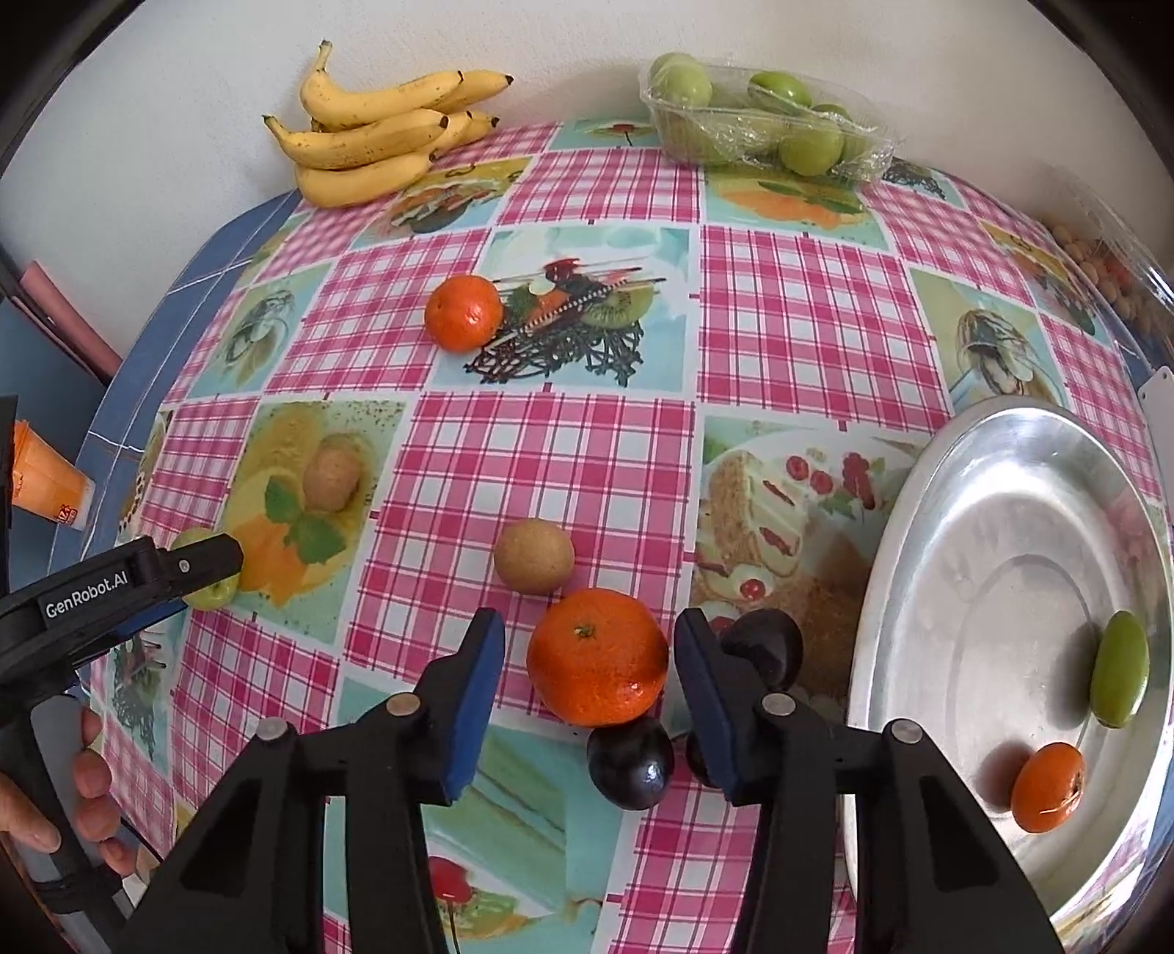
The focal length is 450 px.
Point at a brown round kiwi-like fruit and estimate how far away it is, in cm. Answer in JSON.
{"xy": [534, 555], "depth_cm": 13.9}
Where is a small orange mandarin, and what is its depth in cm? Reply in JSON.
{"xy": [464, 313], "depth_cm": 17.8}
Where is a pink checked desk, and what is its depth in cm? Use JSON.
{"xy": [514, 454], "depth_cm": 17.7}
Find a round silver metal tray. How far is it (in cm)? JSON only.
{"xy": [954, 469], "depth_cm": 12.3}
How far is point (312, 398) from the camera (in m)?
0.211
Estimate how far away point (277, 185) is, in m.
0.377
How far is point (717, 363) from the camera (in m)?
0.180
